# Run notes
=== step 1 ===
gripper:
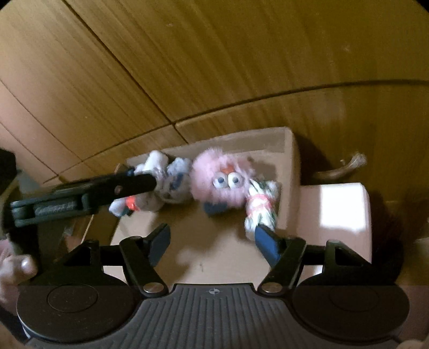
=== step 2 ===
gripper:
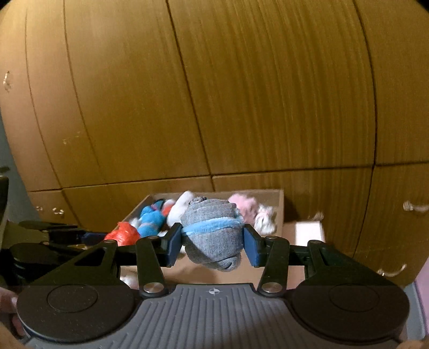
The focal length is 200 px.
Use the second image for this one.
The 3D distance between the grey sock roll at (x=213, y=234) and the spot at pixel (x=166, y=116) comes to 30.1 cm.
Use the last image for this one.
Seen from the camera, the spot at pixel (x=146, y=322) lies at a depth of 4.0 cm.
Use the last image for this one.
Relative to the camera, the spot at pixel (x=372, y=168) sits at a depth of 28.0 cm.
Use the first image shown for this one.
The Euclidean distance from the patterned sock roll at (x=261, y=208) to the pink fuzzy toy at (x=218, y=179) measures 4.7 cm.
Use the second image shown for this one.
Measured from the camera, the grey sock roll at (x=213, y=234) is 12.1 cm away.
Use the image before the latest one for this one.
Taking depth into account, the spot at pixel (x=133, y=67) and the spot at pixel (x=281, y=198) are 19.8 cm apart.
